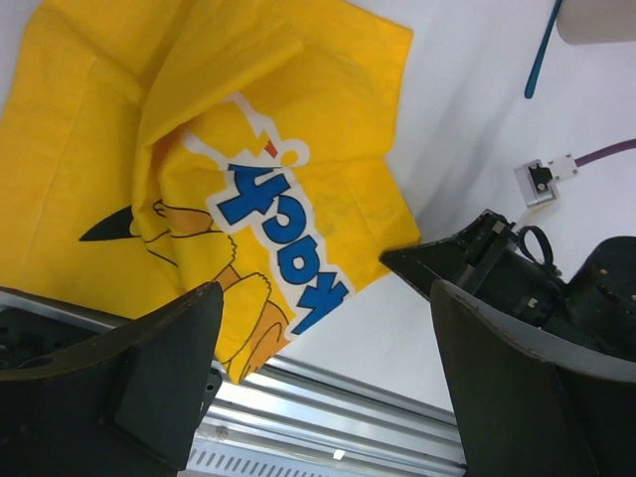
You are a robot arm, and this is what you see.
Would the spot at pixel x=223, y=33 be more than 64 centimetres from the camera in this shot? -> no
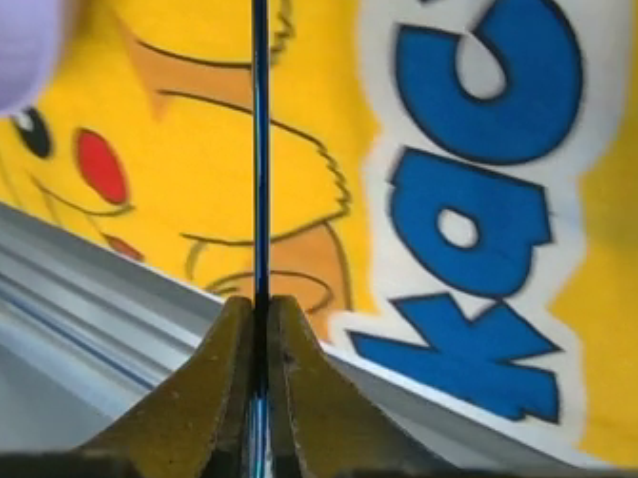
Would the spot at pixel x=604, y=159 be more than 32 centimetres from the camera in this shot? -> no
